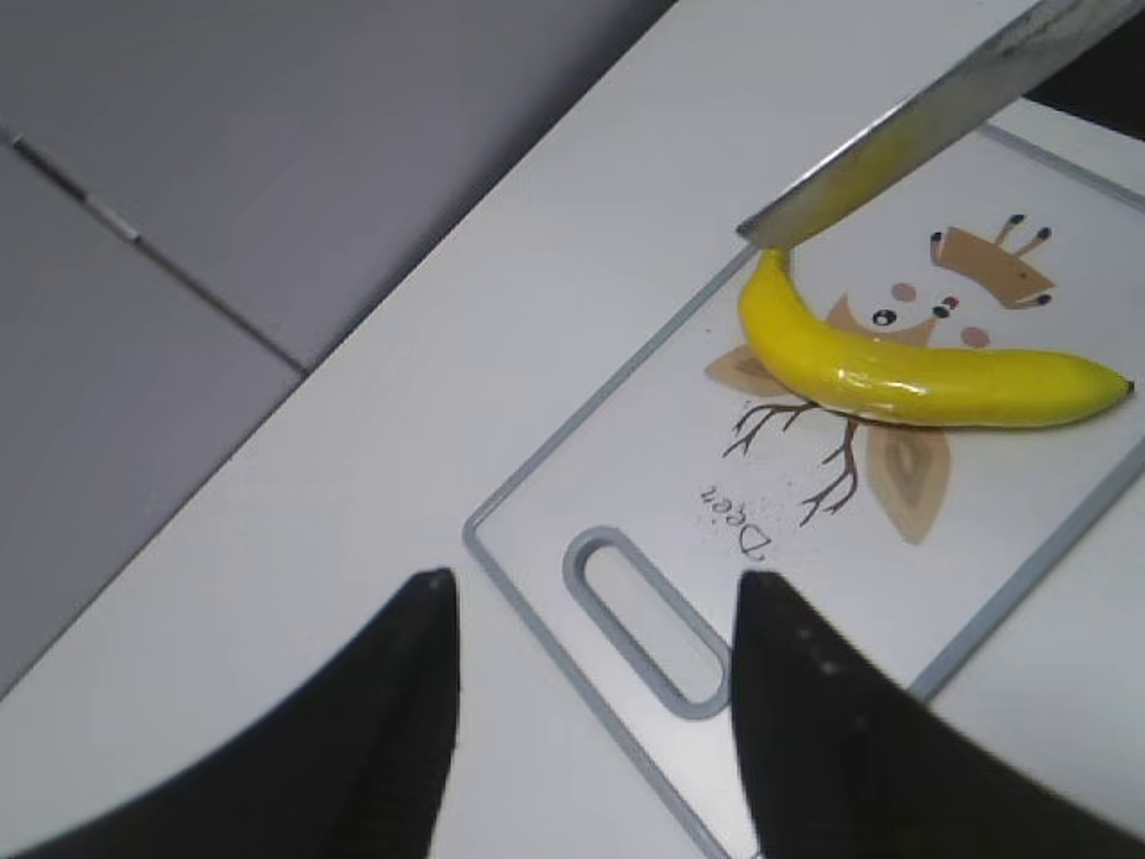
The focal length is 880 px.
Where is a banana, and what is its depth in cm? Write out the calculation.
Location: (881, 380)
Edges: (739, 305), (1067, 423)
Apparent span = √((1067 − 739)² + (423 − 305)²) = 349 px
Actual span ≈ 16.1 cm
Depth = focal length × actual span / apparent span = 880 × 16.1 / 349 = 40.6 cm
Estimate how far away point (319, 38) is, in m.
0.488
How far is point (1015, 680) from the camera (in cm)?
37.5
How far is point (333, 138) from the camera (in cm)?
52.4
